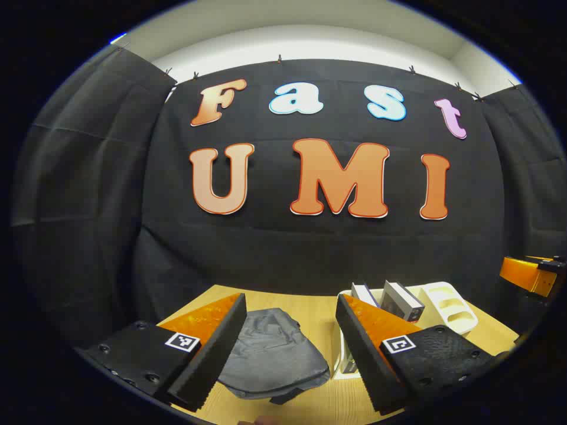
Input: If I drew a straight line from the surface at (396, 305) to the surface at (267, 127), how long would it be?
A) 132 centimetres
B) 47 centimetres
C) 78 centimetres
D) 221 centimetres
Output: C
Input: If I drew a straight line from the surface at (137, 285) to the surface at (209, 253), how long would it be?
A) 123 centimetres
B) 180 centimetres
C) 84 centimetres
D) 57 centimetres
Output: D
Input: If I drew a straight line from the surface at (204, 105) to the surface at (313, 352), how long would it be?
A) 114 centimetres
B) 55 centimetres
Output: A
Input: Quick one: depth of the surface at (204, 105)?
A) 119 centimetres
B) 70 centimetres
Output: B
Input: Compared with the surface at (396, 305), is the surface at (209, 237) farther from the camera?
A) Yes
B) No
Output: A
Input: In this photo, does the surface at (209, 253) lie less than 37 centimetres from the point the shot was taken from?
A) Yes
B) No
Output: B
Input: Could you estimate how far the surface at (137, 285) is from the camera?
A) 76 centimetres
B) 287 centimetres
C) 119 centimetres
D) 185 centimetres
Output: A
